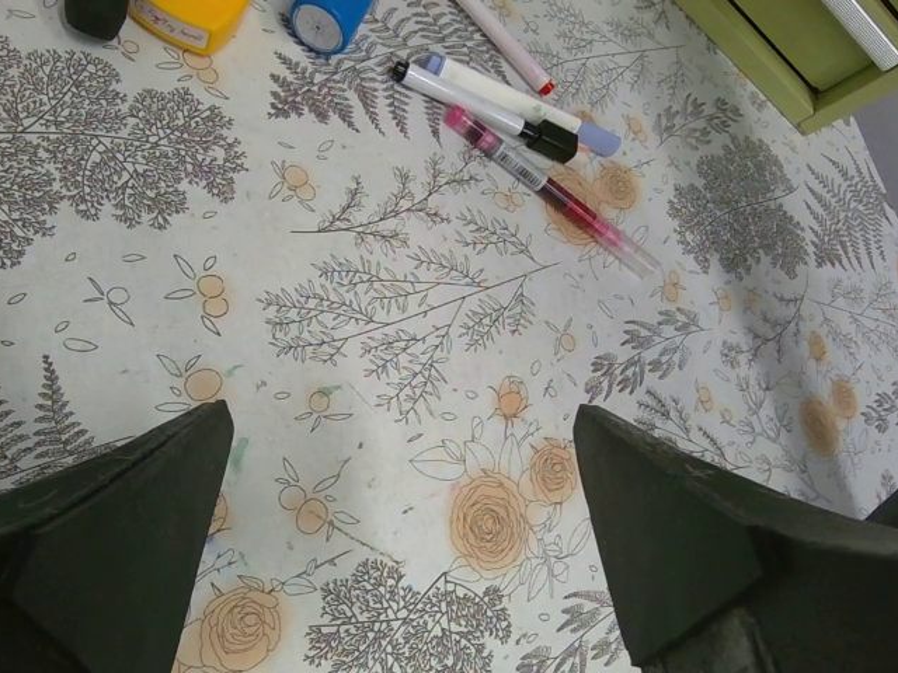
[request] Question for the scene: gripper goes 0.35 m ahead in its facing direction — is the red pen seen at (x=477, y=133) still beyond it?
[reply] Nope
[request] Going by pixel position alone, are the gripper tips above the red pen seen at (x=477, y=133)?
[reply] Nope
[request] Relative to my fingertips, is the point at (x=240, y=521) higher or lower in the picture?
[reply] Lower
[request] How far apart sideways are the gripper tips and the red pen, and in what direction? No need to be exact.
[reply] 0.04 m right
